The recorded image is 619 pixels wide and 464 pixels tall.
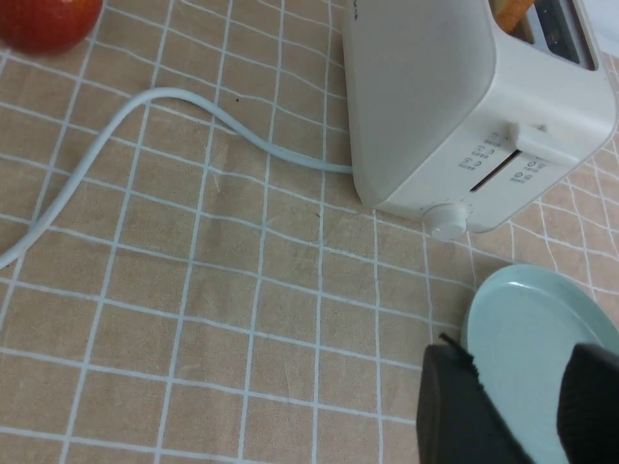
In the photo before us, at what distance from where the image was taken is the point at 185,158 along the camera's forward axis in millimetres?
411

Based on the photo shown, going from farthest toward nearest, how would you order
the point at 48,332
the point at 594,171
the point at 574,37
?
the point at 594,171
the point at 574,37
the point at 48,332

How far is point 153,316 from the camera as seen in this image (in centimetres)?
34.8

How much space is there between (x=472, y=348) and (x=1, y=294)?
0.319 meters

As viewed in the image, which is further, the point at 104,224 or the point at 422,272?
the point at 422,272

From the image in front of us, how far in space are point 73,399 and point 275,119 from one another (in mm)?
261

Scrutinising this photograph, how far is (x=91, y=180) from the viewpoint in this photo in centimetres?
36.6

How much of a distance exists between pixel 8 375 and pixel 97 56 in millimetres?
230

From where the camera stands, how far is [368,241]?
0.456 m

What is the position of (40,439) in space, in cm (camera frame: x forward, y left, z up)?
(28.9, 13.5, -10.5)

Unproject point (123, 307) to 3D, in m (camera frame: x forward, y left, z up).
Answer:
(0.341, 0.110, -0.045)

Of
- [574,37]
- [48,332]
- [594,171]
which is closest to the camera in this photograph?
[48,332]

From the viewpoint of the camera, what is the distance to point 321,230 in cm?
44.4

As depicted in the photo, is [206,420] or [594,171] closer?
[206,420]

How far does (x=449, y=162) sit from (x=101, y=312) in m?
0.236

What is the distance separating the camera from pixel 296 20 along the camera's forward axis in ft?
1.774

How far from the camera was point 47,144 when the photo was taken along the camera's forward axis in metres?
0.361

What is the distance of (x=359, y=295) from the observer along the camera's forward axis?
0.433m

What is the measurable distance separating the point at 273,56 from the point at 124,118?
159mm

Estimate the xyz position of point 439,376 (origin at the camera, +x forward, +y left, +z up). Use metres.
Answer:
(0.099, -0.022, -0.025)

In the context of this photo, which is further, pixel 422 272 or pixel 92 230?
pixel 422 272

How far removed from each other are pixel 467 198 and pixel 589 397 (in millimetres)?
331

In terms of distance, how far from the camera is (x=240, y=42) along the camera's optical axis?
1.606 ft
